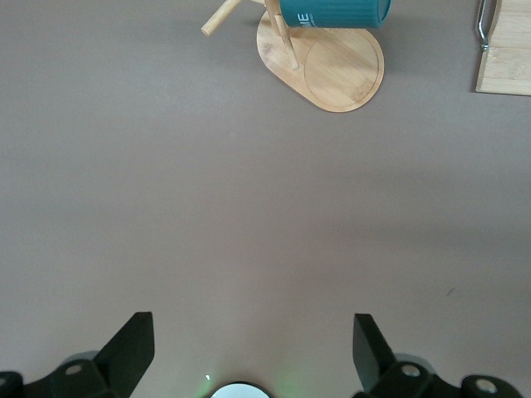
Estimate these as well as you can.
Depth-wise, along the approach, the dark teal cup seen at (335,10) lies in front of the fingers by 0.18 metres.
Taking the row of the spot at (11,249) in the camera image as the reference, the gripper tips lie below it.
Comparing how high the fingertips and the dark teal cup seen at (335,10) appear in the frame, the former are lower.
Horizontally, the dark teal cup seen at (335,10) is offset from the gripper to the right.
